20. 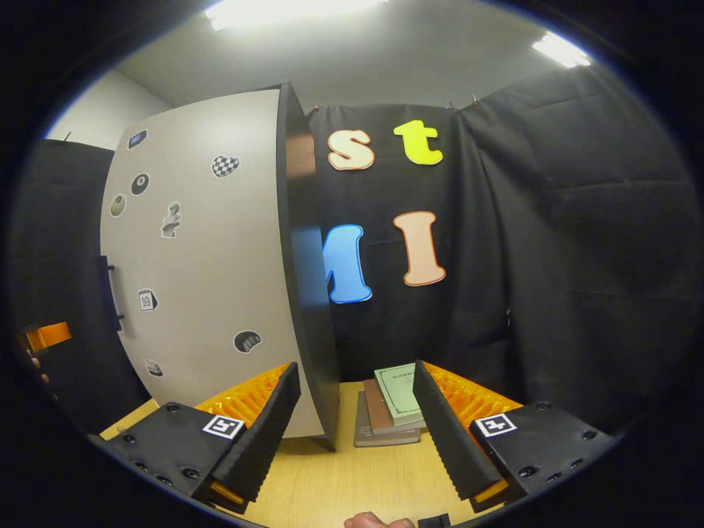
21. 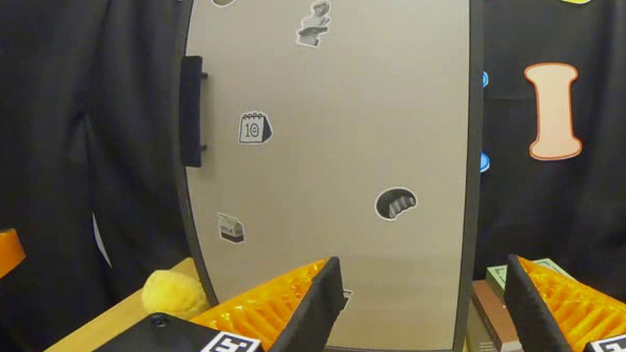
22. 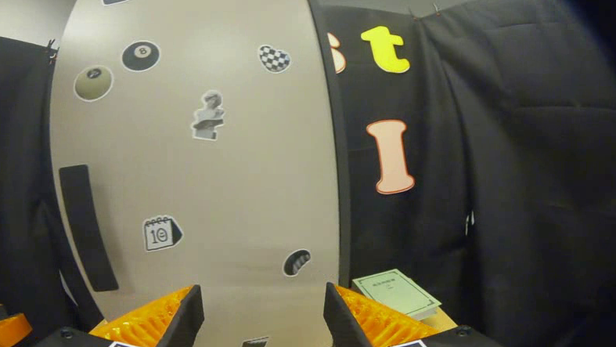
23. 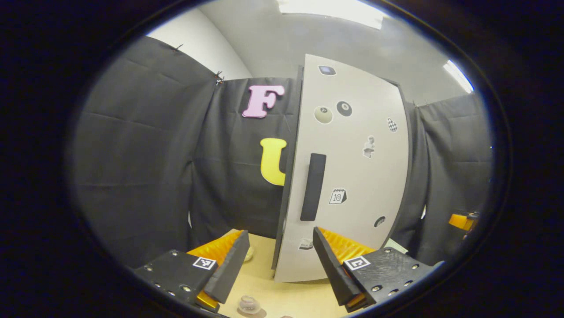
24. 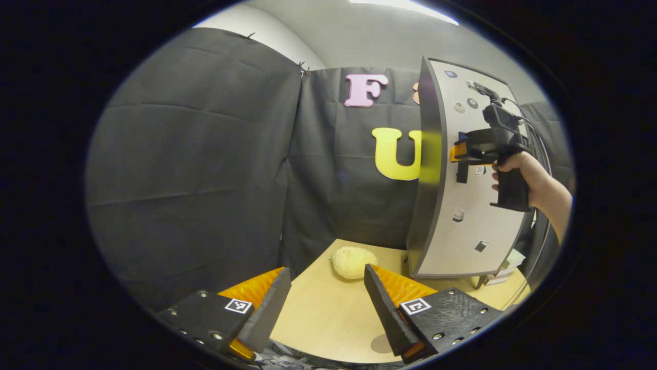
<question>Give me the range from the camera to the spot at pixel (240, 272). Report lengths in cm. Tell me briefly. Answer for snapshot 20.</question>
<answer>Its depth is about 33.2 cm.</answer>
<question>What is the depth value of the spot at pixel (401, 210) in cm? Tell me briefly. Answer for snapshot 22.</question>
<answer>It's roughly 98.8 cm from the lens.</answer>
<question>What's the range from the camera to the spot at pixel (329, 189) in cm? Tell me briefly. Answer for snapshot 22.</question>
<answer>36.5 cm or so.</answer>
